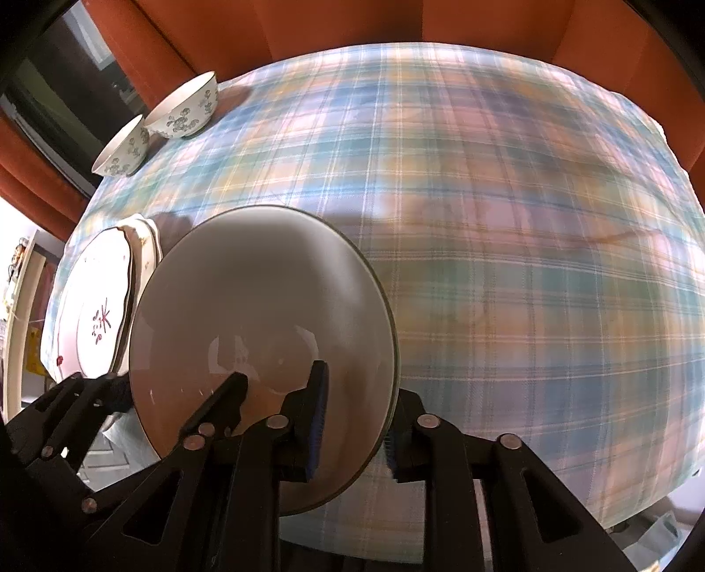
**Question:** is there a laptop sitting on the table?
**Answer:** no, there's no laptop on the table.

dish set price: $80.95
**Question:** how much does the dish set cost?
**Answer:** the dish set costs $80.95.

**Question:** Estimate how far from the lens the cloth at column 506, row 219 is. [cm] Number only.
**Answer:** 16.2

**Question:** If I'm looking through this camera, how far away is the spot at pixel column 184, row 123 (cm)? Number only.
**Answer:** 24.4

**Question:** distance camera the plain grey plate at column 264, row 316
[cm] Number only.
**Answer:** 13.3

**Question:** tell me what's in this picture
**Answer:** a black gripper is at a large round greyish dish on a table with a pastel plaid cloth, with floral plates and two patterned bowls on the left and orange-red curtains behind.

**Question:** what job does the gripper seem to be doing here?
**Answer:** moving or stacking dishes

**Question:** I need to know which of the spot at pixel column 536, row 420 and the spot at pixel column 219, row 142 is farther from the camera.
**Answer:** spot at pixel column 219, row 142

